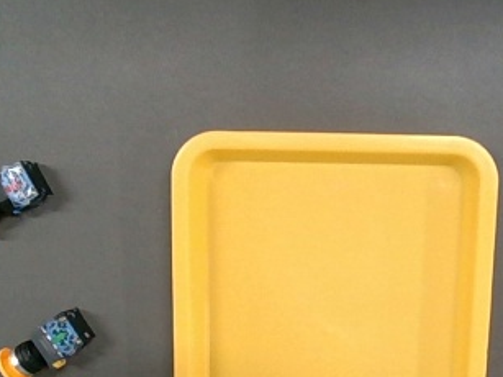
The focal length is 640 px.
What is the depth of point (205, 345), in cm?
56.2
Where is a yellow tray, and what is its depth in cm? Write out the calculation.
Position in the image: (331, 323)
Edge pixels: (172, 323), (488, 330)
Apparent size = √((488 − 172)² + (330 − 323)²) = 316 px
True size ≈ 26.6 cm
Distance from the camera = focal length × true size ÷ apparent size = 640 × 26.6 ÷ 316 = 53.9 cm
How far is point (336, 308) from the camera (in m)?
0.558
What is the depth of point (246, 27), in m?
0.526
